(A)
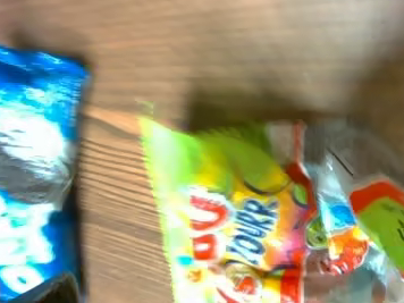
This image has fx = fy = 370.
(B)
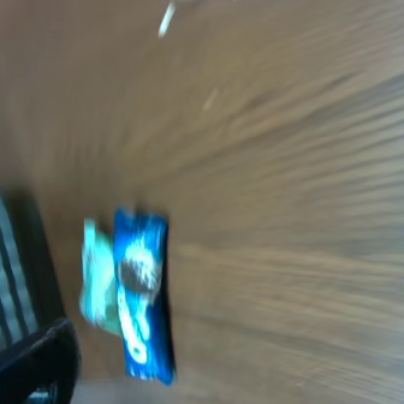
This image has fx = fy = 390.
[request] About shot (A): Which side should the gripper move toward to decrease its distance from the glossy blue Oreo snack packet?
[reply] left
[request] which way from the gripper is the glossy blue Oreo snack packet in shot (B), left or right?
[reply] left
